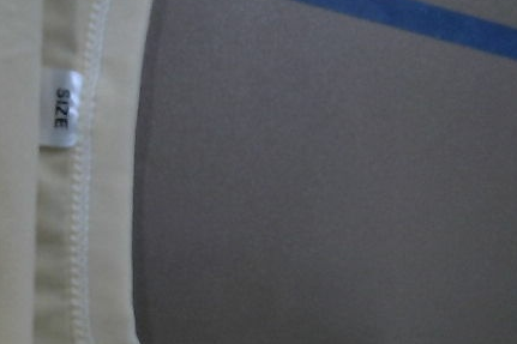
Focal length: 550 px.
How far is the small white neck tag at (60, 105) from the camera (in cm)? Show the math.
Real size ≈ 2.1 cm
Opposite edges: (58, 147), (62, 70)
Apparent size = √((62 - 58)² + (147 - 70)²) = 77 px
Distance from the camera = focal length × real size / apparent size = 550 × 2.1 / 77 = 15.0 cm
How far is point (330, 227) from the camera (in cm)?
18.1
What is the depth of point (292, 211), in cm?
17.8
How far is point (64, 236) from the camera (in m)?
0.15
